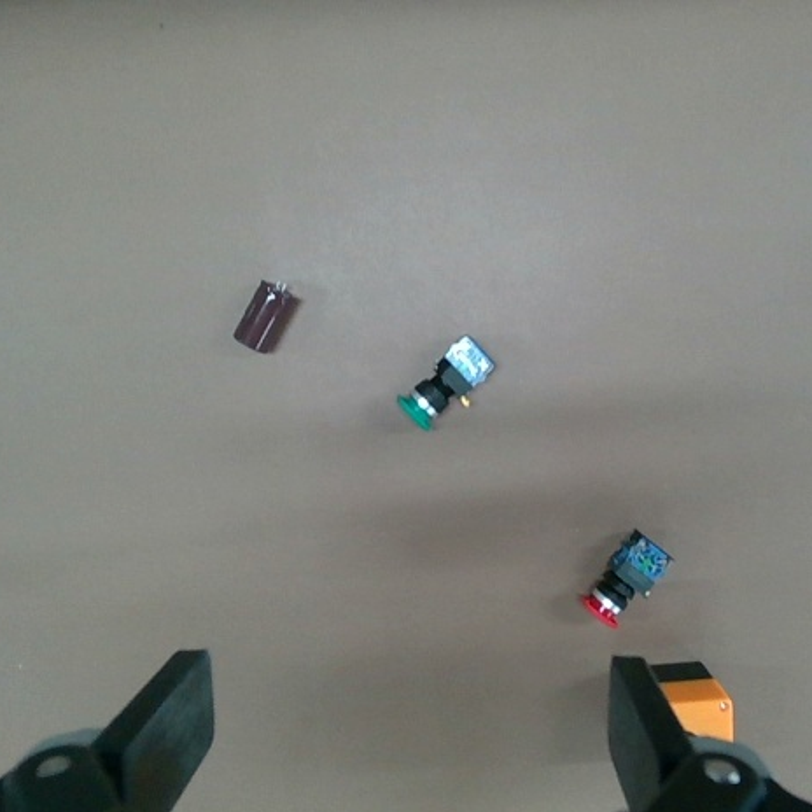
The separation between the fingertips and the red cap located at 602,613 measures 42.9 cm.
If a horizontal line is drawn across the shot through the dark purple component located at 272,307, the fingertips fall below it.
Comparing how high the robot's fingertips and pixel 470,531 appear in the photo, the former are lower.
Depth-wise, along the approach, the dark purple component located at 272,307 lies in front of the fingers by 37.5 cm.
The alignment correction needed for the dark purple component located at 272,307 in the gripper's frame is 13.2 cm to the left and 10.7 cm up.
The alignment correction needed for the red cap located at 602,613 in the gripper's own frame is 13.2 cm to the right and 14.4 cm down.
